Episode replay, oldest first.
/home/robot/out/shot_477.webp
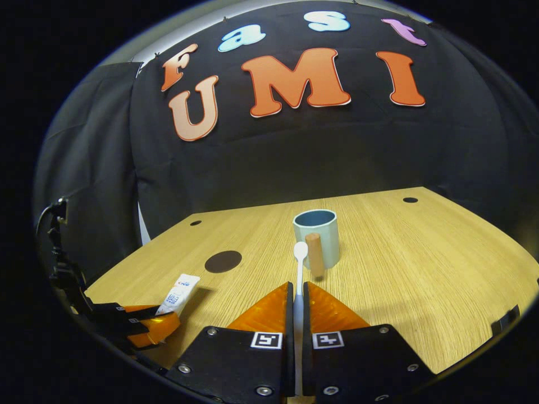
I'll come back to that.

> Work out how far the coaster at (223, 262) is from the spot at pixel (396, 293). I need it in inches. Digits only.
13.7
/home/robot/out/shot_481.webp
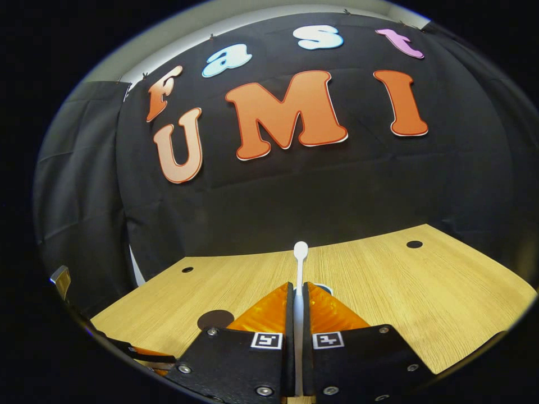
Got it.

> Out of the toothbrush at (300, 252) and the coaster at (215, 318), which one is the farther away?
coaster
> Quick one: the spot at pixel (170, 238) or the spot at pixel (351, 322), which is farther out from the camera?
spot at pixel (170, 238)
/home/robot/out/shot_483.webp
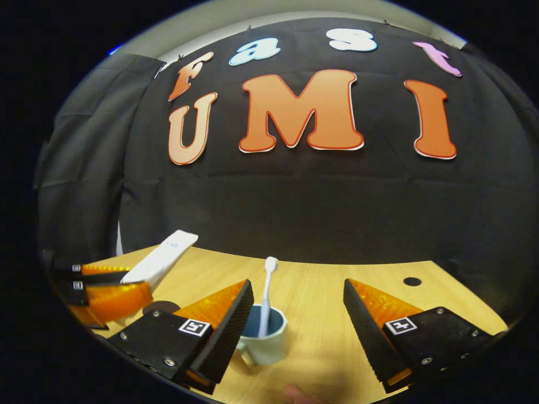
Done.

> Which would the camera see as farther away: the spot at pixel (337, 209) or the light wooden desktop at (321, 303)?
spot at pixel (337, 209)
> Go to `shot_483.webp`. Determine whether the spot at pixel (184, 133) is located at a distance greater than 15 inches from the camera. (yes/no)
yes
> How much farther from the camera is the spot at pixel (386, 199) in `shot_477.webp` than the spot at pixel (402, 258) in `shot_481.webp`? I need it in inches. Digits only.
5.9
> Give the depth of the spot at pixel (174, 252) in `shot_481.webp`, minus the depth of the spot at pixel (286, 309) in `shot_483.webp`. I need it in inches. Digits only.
16.1
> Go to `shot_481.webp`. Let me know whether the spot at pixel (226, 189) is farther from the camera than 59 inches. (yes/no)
no
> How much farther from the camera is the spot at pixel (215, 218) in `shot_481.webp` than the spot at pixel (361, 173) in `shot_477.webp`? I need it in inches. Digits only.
3.5
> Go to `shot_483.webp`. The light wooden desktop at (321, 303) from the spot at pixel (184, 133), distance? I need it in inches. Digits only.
29.9
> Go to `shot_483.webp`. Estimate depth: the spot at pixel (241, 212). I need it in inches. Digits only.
22.3
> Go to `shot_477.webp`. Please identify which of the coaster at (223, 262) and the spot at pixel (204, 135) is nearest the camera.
coaster at (223, 262)
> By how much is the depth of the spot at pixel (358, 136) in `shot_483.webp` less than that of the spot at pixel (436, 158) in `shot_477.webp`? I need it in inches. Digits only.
2.3
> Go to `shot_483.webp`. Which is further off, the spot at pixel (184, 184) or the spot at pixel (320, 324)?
spot at pixel (184, 184)
